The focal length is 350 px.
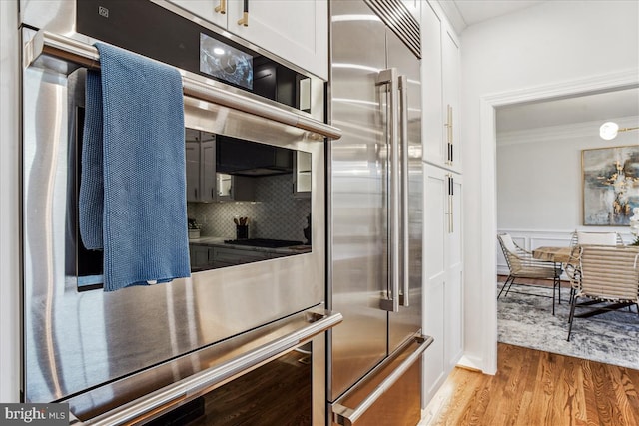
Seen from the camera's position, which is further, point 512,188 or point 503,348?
point 512,188

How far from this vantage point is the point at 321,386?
3.65 feet

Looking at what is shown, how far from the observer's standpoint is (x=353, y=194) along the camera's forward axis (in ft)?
4.15

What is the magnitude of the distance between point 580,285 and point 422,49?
306cm

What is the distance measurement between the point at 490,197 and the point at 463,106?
0.74m

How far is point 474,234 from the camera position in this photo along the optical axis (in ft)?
8.86

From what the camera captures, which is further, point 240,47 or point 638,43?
point 638,43

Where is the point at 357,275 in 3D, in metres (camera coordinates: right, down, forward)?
(0.14, 0.23, 1.28)

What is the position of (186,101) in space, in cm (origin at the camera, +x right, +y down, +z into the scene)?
(-26, -22, 70)

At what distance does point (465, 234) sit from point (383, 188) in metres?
1.57

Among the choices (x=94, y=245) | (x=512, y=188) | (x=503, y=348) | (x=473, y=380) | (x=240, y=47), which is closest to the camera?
(x=94, y=245)

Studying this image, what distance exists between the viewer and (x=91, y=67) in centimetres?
52

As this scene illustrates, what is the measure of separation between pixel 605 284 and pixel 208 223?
3.97 meters

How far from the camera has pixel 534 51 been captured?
8.17 ft

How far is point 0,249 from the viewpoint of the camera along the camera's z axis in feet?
1.64

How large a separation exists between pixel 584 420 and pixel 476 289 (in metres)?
0.96

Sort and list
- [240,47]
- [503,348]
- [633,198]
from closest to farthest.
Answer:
[240,47]
[503,348]
[633,198]

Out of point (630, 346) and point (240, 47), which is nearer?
point (240, 47)

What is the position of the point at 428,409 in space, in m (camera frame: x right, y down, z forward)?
(0.67, 1.20, 2.14)

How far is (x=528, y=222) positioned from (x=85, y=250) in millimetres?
7329

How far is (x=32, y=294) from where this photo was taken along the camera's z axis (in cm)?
52

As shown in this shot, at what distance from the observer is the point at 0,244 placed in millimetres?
499

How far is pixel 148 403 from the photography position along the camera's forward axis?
582 millimetres
